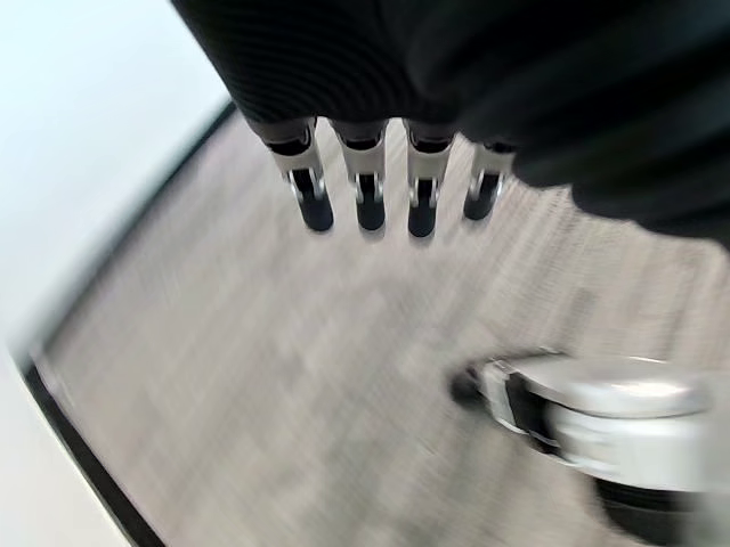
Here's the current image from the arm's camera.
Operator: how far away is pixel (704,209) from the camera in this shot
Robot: 6.7 centimeters
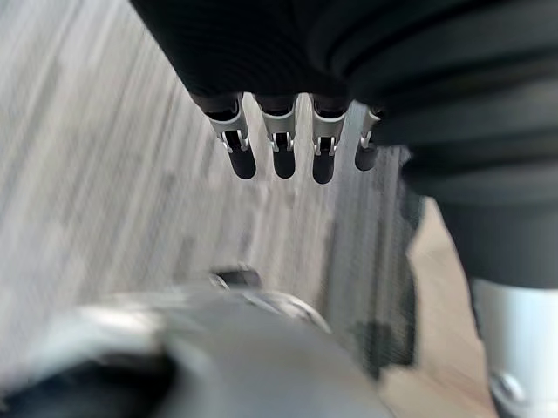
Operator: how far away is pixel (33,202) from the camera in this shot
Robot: 56.1 centimeters
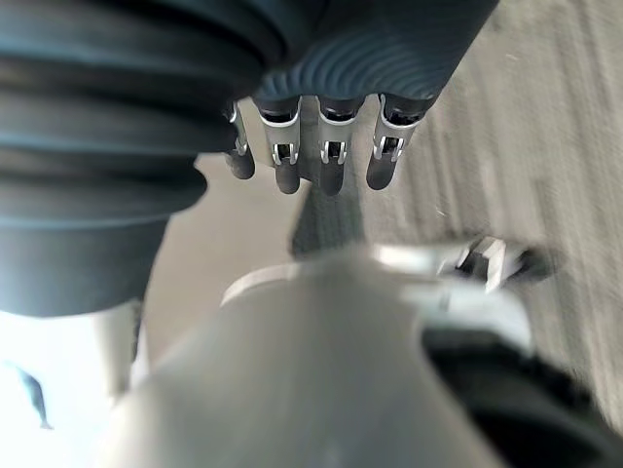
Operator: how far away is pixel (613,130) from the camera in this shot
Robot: 43.9 centimeters
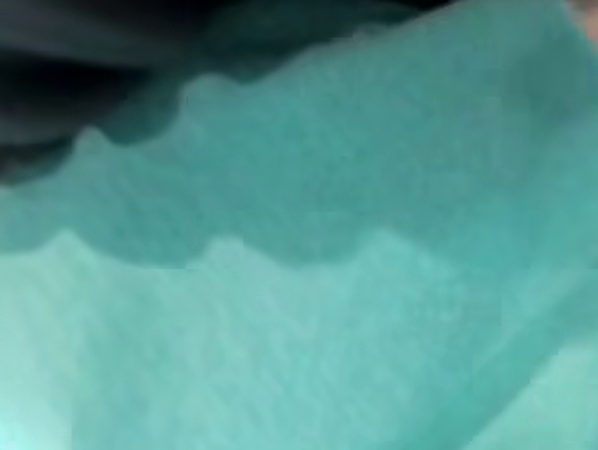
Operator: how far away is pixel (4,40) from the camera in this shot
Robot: 5.1 centimeters
